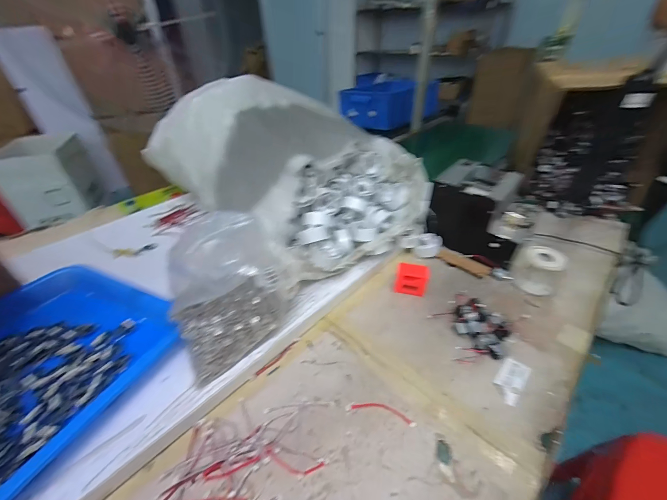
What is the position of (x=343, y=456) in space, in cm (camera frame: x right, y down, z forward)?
(1.2, 24.2, 34.8)

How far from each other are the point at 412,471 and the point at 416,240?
38.6cm

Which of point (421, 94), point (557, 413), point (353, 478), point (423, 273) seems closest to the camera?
point (353, 478)

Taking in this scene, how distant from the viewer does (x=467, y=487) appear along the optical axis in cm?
31.8

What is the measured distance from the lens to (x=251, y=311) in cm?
41.5

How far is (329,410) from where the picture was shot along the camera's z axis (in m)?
0.389

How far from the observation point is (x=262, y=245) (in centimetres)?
53.3

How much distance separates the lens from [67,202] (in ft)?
6.495

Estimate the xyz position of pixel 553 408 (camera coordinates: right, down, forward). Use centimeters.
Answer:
(27.7, 19.9, 37.5)

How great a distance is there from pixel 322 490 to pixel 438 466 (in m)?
0.132

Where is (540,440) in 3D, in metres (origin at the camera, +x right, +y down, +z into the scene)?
(0.242, 0.222, 0.348)

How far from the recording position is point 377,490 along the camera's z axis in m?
0.320

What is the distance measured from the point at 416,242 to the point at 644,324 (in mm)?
1546

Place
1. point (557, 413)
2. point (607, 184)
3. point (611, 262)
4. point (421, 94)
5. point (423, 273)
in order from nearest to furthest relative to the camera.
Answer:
point (557, 413) → point (423, 273) → point (611, 262) → point (607, 184) → point (421, 94)

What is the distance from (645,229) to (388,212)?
2161 mm

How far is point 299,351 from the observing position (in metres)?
0.463

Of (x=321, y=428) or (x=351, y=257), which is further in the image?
(x=351, y=257)

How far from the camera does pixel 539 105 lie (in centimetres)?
72.9

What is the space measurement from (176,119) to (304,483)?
829mm

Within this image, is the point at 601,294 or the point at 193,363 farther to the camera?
the point at 601,294

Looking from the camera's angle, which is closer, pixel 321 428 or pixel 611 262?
pixel 321 428

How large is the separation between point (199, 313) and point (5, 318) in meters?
0.378

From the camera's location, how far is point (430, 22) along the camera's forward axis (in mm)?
1112
